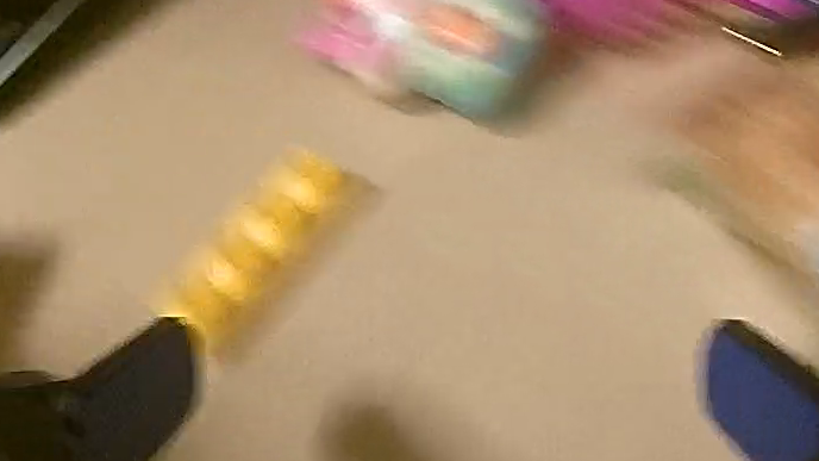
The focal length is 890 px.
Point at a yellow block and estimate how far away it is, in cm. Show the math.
Location: (263, 241)
Edge pixels: (228, 218), (292, 276)
Apparent size = √((292 - 228)² + (276 - 218)²) = 86 px
Actual size ≈ 2.4 cm
Depth = focal length · actual size / apparent size = 890 · 2.4 / 86 = 24.8 cm
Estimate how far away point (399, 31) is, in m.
0.261
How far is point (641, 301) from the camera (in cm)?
21.2
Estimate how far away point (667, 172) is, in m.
0.243
